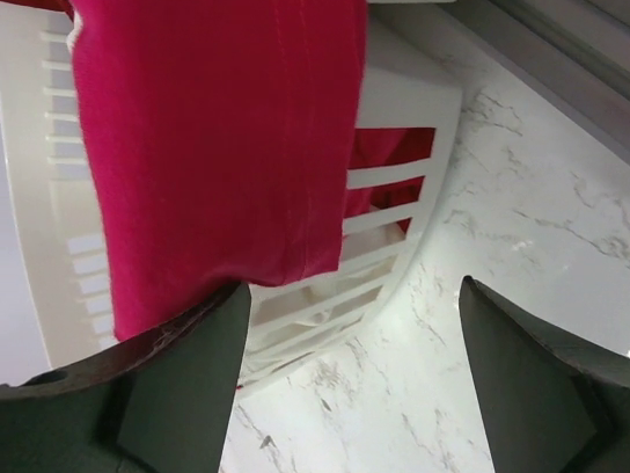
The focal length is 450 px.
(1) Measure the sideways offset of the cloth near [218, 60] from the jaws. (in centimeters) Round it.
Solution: left 3
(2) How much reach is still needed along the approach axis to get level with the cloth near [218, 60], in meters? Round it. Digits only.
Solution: 0.02
